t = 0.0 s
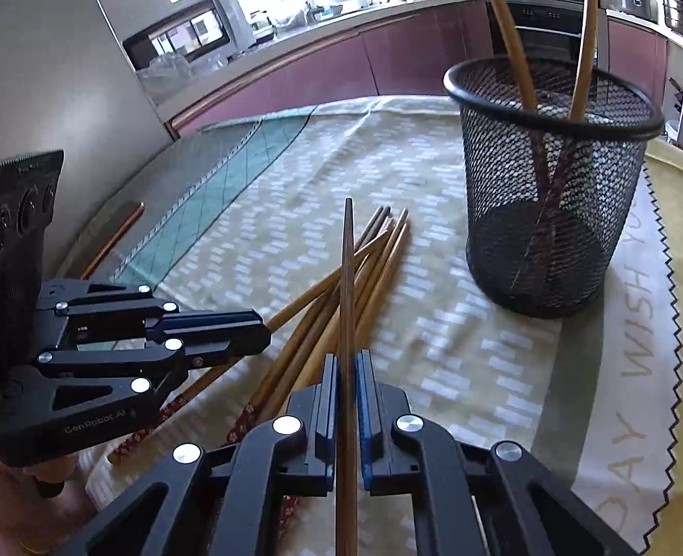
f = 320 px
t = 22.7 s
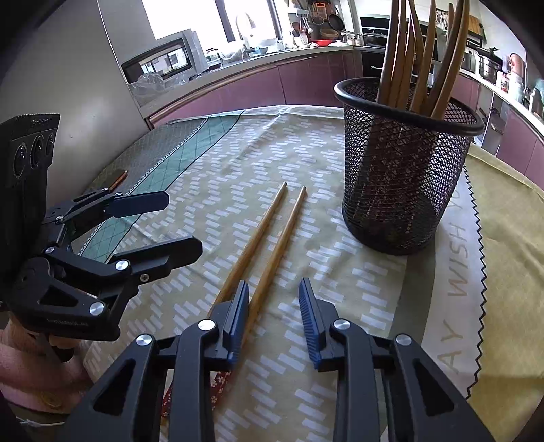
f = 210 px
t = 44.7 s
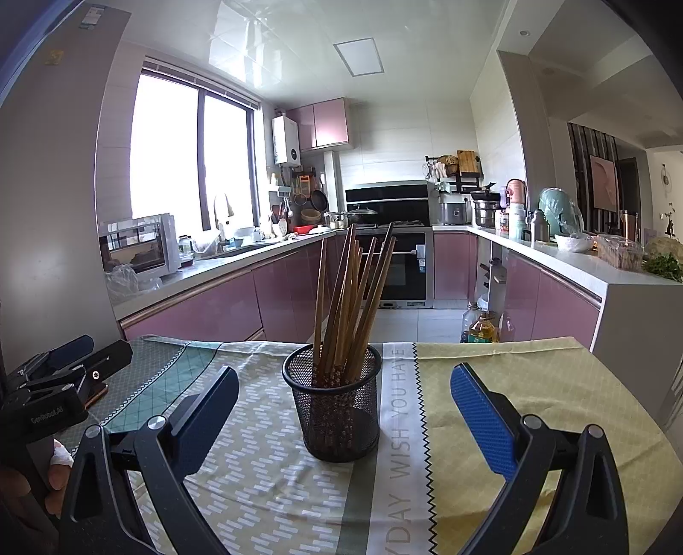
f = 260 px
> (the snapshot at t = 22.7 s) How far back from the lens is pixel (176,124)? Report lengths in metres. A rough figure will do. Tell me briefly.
Looks like 0.40 metres.
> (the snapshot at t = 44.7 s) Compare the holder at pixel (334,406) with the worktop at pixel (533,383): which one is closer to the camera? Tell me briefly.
The holder, I think.
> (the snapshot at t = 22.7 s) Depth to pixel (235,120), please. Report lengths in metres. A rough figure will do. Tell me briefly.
Estimated at 0.31 metres.
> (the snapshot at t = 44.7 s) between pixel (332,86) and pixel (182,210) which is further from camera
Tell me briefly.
Pixel (332,86).
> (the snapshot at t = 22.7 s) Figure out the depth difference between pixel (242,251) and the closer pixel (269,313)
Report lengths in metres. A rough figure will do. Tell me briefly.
My estimate is 0.03 metres.
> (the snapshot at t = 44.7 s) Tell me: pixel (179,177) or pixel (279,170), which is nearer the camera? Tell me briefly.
It looks like pixel (179,177) is nearer.
